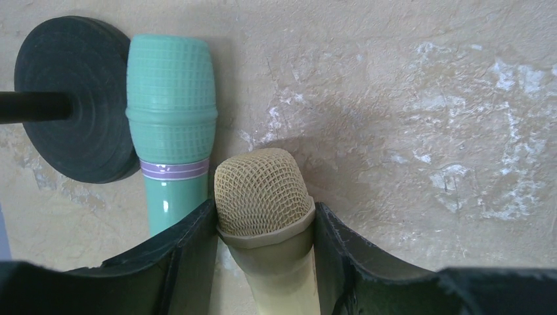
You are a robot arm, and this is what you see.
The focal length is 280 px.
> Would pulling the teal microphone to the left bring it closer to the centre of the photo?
no
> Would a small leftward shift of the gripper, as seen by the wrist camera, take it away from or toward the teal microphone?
toward
